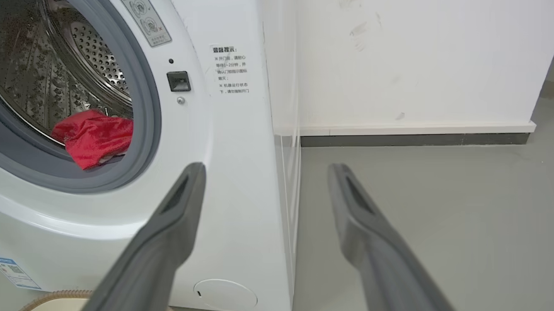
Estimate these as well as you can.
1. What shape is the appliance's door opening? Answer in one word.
Round
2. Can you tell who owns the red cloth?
I can't tell who owns the red cloth from this photo.
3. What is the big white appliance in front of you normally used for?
It is normally used for washing laundry.
4. Is pixel x=15, y=68 farther from the camera than pixel x=170, y=152? True or false?
True
5. Determine the distance from the clothes @ x=94, y=138 to pixel x=341, y=1. Report lengths in cm.
65.6
6. Is pixel x=493, y=128 or is the clothes @ x=94, y=138 the farther one from the camera?
pixel x=493, y=128
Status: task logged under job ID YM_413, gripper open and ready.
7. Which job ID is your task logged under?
My task is logged under job ID YM_413.
